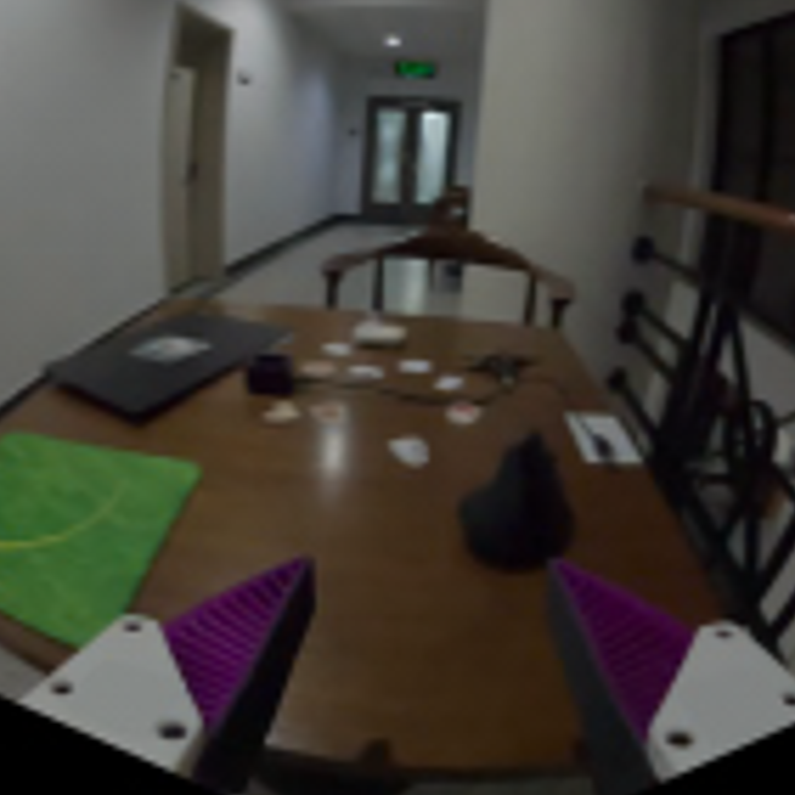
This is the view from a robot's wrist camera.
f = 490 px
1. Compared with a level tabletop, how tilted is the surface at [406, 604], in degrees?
0 deg.
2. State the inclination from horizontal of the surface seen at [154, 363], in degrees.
1 deg.
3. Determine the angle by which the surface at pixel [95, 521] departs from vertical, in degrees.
89 deg.
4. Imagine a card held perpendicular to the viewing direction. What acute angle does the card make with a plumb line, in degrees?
27 deg.
